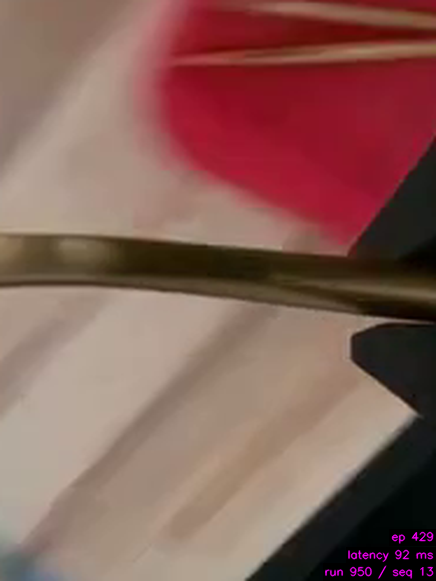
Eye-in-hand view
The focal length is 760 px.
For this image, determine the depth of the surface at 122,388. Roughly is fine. Approximately 29 centimetres
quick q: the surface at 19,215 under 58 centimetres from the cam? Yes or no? Yes
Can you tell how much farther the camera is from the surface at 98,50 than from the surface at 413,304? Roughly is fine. Approximately 15 centimetres
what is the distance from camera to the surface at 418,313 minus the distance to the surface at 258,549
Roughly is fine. Approximately -24 centimetres
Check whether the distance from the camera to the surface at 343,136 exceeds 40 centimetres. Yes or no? No
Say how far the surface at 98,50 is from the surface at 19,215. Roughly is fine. Approximately 6 centimetres
